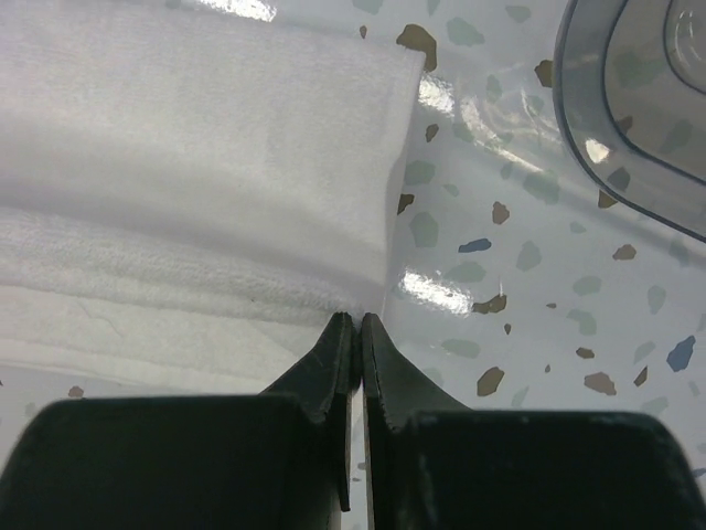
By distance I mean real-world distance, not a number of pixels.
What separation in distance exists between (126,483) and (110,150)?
0.201 m

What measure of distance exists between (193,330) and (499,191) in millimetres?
169

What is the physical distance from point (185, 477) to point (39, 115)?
0.224 metres

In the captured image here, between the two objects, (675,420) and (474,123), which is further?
(675,420)

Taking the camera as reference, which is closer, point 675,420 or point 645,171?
point 645,171

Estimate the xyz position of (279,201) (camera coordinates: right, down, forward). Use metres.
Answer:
(-0.035, -0.030, 0.187)

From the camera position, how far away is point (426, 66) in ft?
0.630

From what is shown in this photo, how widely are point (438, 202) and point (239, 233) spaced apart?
0.095 metres

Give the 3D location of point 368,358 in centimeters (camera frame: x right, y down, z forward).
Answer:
(0.2, 2.0, 10.2)

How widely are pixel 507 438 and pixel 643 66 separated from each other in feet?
0.709

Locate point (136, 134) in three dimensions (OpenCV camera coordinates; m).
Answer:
(-0.101, -0.061, 0.192)

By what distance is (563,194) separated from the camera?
0.681 feet

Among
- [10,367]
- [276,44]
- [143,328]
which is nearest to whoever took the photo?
[276,44]

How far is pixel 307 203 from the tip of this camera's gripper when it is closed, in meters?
0.064

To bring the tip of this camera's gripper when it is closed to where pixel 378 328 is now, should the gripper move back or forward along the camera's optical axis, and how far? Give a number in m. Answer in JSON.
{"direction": "back", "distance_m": 0.024}

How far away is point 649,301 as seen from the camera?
0.223 meters

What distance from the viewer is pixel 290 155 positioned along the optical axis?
0.190 metres

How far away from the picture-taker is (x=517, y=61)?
18.9 centimetres

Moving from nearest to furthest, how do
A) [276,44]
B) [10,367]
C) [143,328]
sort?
[276,44] → [143,328] → [10,367]

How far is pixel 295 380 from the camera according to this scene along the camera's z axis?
3.46 inches

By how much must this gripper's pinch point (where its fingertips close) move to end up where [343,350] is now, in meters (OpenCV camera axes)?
(-0.003, 0.002, -0.042)

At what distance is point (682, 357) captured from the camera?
0.233m

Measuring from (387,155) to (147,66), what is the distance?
11.2cm

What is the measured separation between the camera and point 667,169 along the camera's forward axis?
201mm

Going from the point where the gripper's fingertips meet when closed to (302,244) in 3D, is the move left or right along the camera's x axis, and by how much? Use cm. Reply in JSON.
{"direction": "left", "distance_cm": 2.3}

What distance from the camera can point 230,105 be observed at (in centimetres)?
18.9

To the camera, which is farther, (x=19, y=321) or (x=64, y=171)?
(x=19, y=321)
